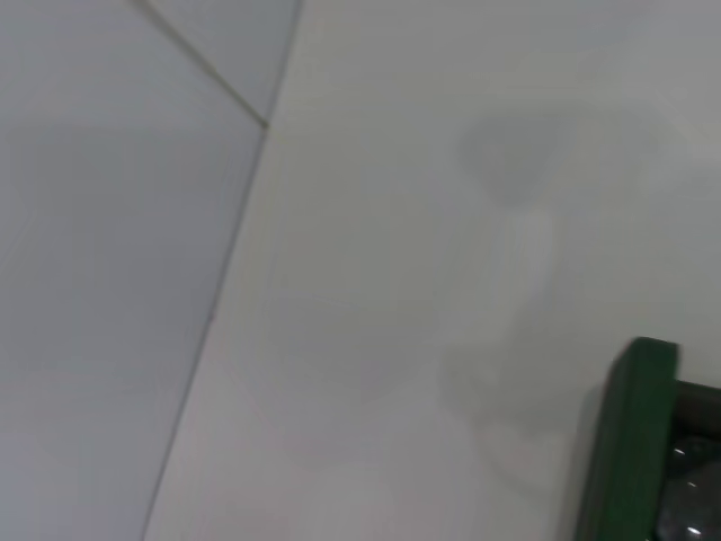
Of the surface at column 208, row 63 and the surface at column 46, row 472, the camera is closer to the surface at column 46, row 472.
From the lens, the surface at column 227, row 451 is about 39.8 centimeters away.
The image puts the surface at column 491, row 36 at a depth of 41.9 centimeters.
